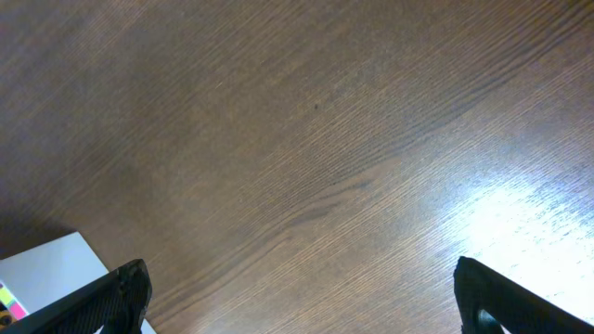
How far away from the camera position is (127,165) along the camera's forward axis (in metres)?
0.323

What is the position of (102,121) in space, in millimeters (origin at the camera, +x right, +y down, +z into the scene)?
(-206, -48, 321)

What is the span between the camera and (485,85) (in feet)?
0.936

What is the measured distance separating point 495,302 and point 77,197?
0.388 metres

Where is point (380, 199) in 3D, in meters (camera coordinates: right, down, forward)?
(0.087, 0.033, 0.303)

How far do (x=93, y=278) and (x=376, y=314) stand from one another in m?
0.298

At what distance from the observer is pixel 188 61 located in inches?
12.10

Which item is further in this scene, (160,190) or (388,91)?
(160,190)

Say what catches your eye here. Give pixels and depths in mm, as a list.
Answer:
- box (46, 270): 277 mm

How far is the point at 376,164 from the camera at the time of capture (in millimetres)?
301

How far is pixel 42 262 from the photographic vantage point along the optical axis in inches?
10.94

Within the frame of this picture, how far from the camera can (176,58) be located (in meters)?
0.308

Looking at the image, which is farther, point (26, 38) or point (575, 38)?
point (26, 38)

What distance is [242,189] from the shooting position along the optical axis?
314mm

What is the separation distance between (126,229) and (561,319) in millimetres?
362

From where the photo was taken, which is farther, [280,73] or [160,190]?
[160,190]

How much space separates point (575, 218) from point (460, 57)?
0.628 ft

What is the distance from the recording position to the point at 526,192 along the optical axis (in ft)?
0.954
